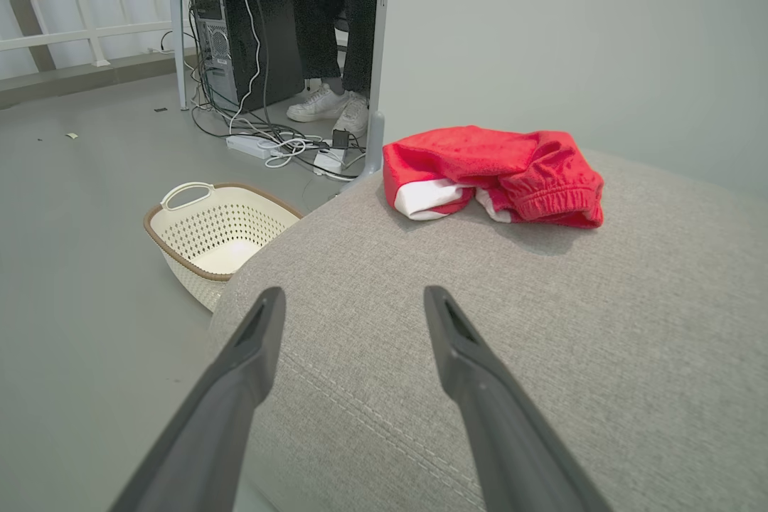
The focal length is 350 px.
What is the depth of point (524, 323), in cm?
21.1
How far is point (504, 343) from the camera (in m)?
0.203
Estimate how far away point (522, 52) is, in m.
0.667
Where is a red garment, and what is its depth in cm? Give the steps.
Pixel: (529, 176)
Opposite edges: (384, 169), (602, 180)
Size in pixels = sqrt((602 - 384)^2 + (180 - 169)^2) = 218 px
Real size ≈ 16.1 cm
Distance = focal length * real size / size in pixels = 350 * 16.1 / 218 = 25.8 cm
